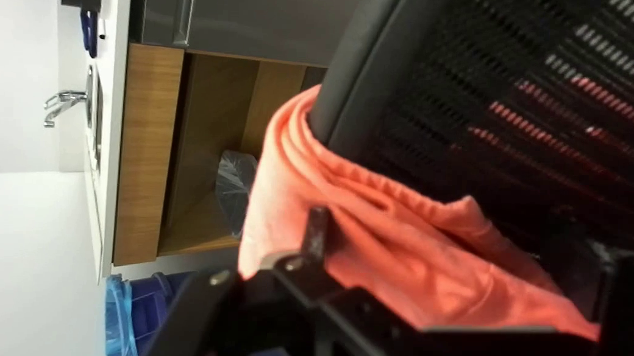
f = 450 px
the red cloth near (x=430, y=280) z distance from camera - 145 mm.
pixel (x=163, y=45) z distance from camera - 1184 mm.
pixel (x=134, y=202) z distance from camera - 1638 mm.
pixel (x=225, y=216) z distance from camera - 2191 mm.
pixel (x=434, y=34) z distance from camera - 117 mm.
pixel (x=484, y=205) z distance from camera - 159 mm.
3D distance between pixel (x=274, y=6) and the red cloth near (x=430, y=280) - 1240 mm.
